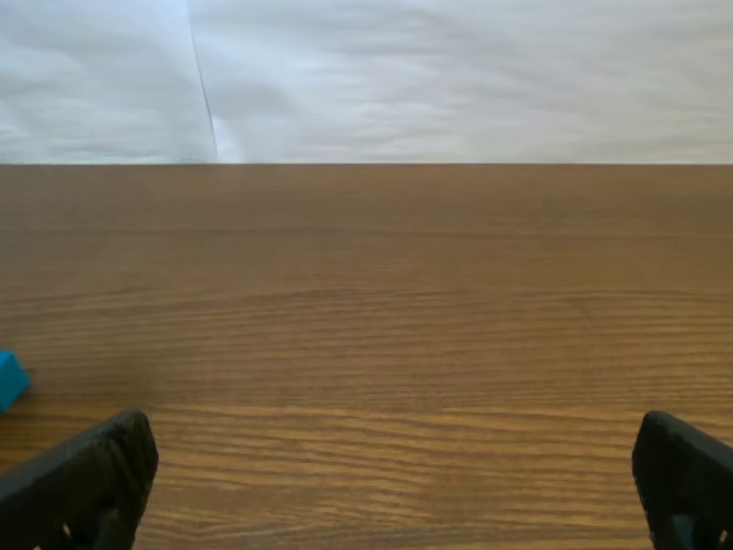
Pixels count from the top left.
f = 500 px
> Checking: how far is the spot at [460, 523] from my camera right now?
Approximately 24.3 centimetres
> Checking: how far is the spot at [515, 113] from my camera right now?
Approximately 56.3 centimetres
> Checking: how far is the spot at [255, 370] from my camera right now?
Approximately 33.6 centimetres
